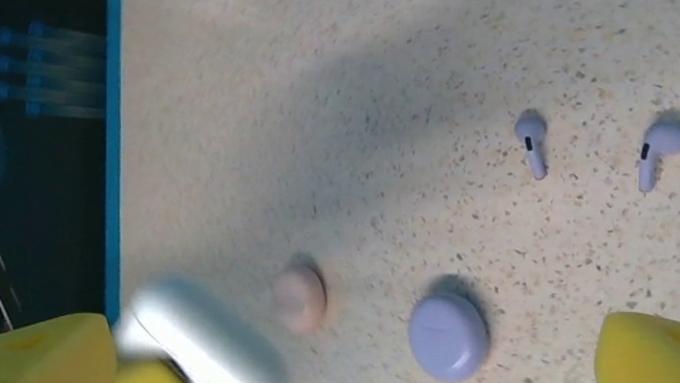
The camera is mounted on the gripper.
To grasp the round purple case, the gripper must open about 1.9 in.
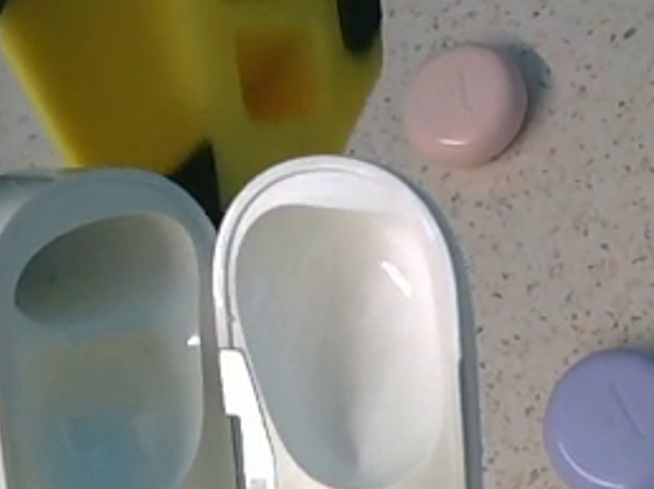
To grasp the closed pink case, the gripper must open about 1.9 in.
